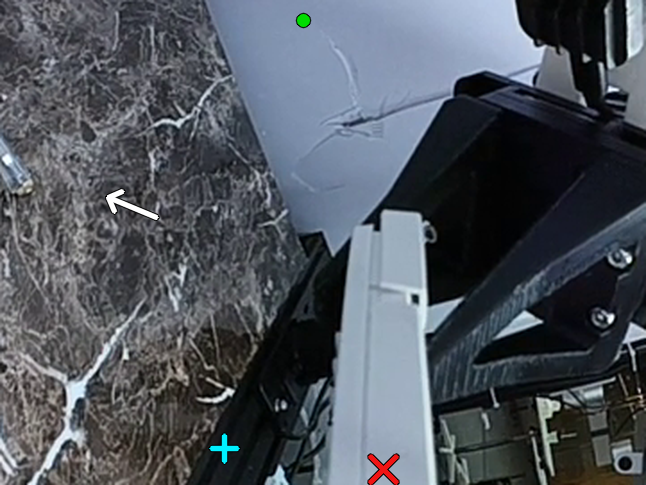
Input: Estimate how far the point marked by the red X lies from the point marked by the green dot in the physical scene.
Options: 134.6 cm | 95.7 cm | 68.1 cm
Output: 68.1 cm
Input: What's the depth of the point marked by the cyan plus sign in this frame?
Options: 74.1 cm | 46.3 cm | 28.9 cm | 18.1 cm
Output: 46.3 cm
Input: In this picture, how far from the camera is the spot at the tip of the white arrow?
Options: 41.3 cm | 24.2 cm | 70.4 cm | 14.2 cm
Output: 41.3 cm
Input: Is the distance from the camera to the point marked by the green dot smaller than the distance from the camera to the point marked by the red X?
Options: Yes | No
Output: No
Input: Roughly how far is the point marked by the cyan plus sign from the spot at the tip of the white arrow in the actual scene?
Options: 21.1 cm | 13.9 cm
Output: 21.1 cm
